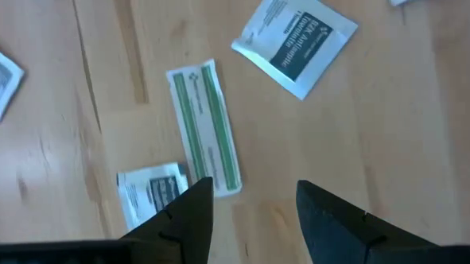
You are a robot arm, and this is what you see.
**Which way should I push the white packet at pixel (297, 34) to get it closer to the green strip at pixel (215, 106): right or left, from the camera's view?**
left

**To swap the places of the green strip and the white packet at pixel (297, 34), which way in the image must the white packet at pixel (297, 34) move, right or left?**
left

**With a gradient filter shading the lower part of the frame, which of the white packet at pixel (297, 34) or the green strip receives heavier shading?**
the green strip

